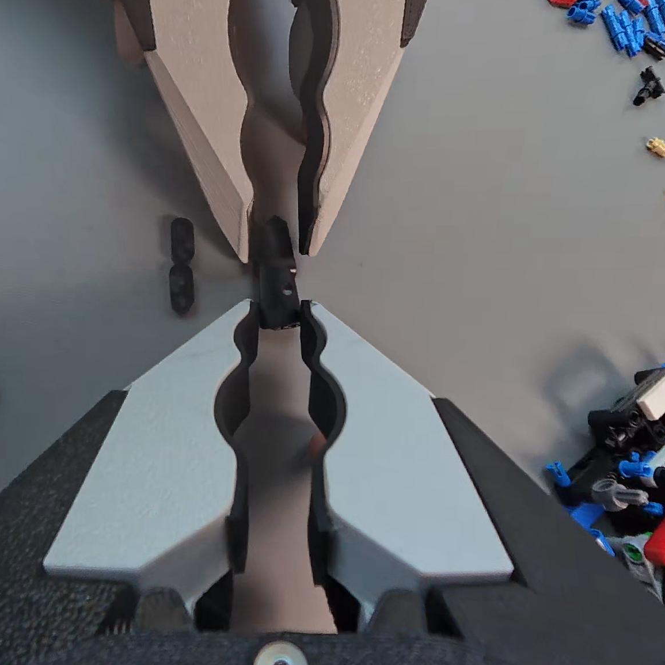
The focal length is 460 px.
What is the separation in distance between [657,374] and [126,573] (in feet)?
0.654

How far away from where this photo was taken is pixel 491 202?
209mm

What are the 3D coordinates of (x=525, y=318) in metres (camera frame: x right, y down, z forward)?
(0.077, -0.005, 0.201)

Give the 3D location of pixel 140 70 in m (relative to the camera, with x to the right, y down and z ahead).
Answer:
(-0.068, -0.092, 0.160)

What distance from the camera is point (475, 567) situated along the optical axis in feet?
0.215

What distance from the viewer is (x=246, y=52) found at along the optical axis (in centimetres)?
17.8

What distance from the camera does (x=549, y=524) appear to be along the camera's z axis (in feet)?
0.238

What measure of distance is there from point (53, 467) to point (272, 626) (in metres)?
0.094

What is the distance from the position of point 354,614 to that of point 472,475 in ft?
0.303

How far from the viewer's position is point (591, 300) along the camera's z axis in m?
0.217

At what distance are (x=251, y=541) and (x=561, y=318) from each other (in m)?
0.156

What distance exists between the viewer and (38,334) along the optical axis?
128 millimetres

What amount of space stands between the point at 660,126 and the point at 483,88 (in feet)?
0.360

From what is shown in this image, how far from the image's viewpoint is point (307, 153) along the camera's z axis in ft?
0.475

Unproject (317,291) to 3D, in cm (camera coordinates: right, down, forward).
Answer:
(-0.7, -1.4, 16.7)

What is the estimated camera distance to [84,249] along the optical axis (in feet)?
0.455

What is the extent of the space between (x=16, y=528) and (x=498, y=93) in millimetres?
245

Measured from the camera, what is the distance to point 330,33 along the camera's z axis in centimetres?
12.4

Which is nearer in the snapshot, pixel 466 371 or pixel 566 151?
pixel 466 371
